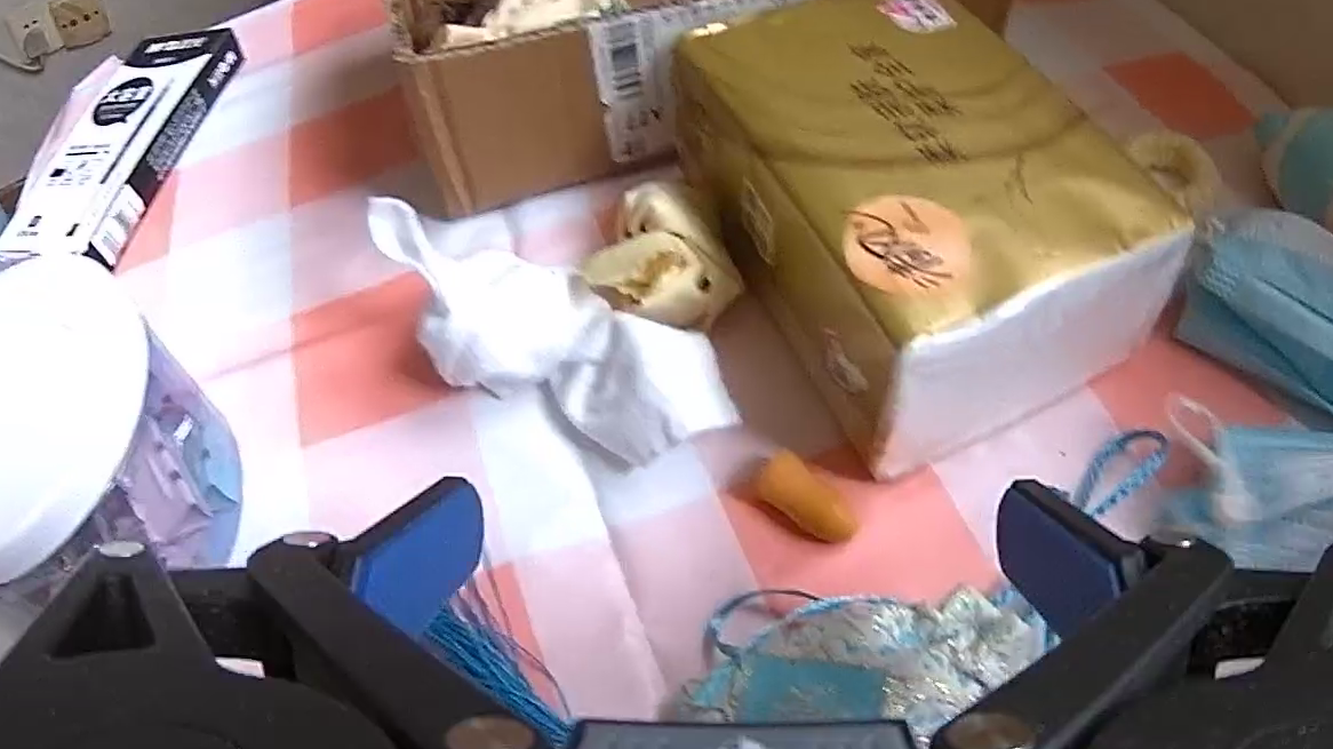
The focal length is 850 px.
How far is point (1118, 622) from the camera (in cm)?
7.6
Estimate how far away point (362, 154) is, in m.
0.314
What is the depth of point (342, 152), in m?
0.316
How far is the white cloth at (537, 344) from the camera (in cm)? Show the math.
Physical size ≈ 3.6 cm
Edges: (517, 390), (571, 272)
Apparent size = √((571 - 517)² + (390 - 272)²) = 130 px
Depth = focal length × physical size / apparent size = 850 × 3.6 / 130 = 23.5 cm
